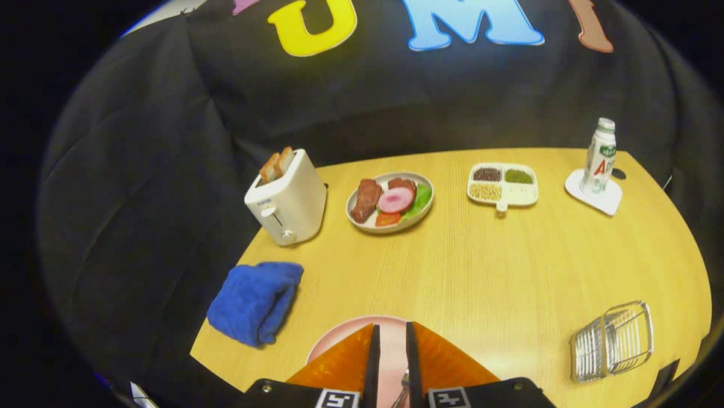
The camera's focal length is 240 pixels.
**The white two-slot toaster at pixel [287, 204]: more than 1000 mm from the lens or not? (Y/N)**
N.

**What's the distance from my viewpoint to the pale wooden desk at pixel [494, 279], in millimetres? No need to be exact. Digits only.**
328

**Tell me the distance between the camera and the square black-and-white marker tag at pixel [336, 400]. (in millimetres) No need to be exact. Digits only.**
55

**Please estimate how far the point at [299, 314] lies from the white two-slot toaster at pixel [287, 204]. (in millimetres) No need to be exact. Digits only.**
248

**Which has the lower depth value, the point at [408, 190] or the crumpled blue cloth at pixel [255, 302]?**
crumpled blue cloth at pixel [255, 302]

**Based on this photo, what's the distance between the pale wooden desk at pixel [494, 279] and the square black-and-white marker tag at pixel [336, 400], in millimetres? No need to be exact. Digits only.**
356

